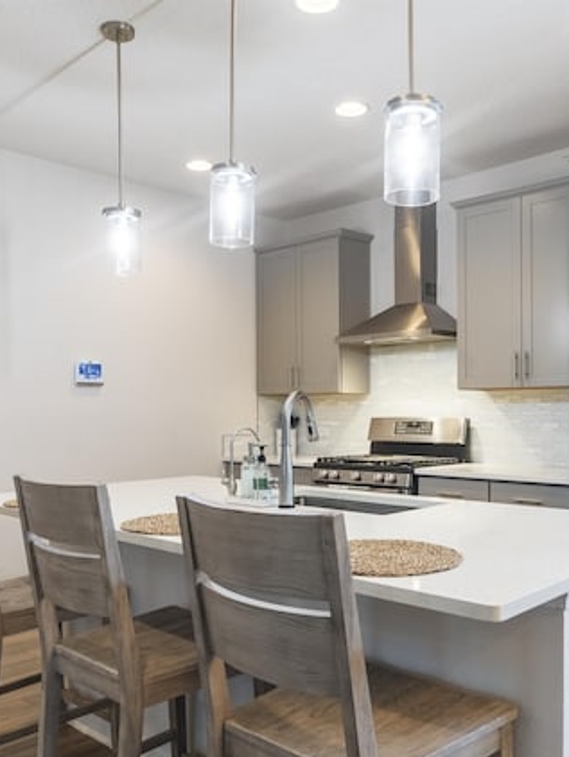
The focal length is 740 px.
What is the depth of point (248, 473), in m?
2.395
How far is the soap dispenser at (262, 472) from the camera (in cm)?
238.6
